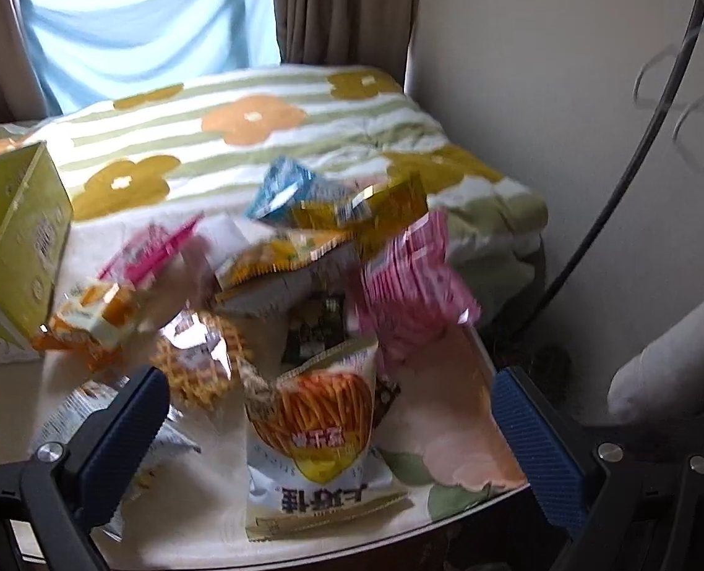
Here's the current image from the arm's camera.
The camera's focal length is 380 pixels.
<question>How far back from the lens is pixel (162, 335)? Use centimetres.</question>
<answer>30.7 cm</answer>
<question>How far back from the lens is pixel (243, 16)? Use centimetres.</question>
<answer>121.1 cm</answer>
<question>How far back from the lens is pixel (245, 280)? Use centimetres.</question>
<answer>27.1 cm</answer>
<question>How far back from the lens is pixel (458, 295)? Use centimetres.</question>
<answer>28.3 cm</answer>
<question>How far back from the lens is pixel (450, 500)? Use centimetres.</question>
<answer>24.7 cm</answer>
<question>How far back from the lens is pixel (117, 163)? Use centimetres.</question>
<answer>81.7 cm</answer>
